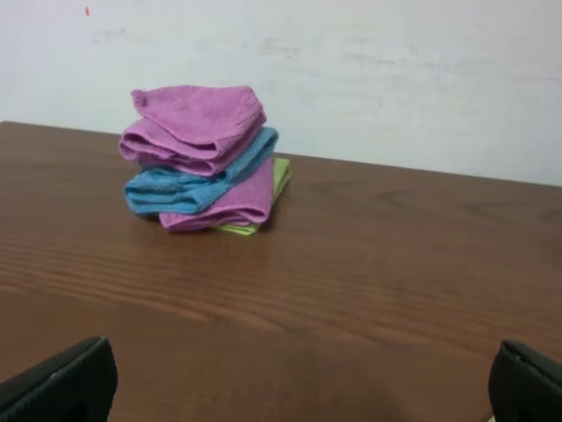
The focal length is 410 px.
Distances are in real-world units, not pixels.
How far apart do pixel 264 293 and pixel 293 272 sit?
41 mm

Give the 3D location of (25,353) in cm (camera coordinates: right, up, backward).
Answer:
(-18.3, -10.2, -29.9)

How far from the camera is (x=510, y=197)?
0.544 meters

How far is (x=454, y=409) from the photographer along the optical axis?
26.8 cm

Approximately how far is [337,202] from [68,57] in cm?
49.6

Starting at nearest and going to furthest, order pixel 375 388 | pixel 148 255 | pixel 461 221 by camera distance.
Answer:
pixel 375 388 < pixel 148 255 < pixel 461 221

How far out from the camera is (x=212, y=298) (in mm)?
354

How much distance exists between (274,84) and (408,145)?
223mm

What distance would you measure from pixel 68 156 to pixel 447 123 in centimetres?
54.8

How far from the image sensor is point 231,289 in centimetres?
36.5

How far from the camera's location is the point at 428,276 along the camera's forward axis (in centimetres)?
39.0

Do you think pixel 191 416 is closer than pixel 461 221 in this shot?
Yes

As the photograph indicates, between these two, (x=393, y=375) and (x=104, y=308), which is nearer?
(x=393, y=375)

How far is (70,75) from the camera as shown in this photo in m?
0.678

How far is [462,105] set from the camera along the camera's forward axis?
1.898 feet

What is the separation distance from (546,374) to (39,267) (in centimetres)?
40.9

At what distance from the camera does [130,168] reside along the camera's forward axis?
569 millimetres

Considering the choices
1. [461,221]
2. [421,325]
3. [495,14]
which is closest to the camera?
[421,325]

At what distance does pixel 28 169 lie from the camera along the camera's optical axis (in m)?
0.552

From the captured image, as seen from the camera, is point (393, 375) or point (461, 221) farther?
point (461, 221)

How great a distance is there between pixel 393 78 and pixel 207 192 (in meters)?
0.341

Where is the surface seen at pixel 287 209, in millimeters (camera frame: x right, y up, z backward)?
(8, 2, -491)

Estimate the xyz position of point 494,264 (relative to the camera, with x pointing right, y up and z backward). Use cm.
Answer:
(22.0, -5.5, -41.1)
